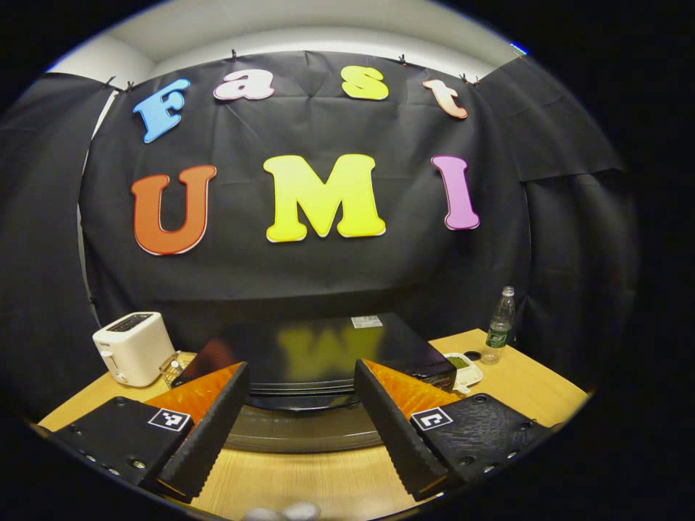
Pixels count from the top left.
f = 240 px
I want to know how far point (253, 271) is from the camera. About 51.3 cm
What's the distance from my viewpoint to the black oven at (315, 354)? About 23.6 cm
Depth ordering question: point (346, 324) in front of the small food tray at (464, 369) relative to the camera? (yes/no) Yes
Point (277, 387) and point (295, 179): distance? About 53.1 cm
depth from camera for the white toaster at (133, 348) About 25.6 cm
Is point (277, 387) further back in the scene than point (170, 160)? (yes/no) No
